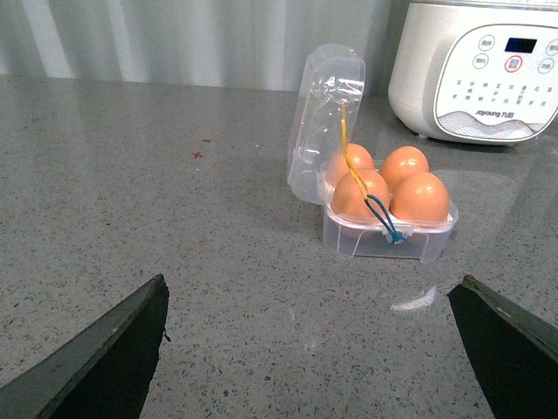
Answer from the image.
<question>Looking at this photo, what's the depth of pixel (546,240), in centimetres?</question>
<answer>Maybe 29.5 centimetres.</answer>
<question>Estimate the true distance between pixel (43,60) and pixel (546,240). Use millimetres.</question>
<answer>861 millimetres</answer>
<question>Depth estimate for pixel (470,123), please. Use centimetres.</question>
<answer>It's 43.0 centimetres away.</answer>
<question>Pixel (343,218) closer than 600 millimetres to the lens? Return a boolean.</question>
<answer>True</answer>
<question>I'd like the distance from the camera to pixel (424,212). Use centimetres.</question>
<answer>Roughly 24.3 centimetres.</answer>
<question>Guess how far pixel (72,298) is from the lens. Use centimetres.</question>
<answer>Maybe 21.6 centimetres.</answer>
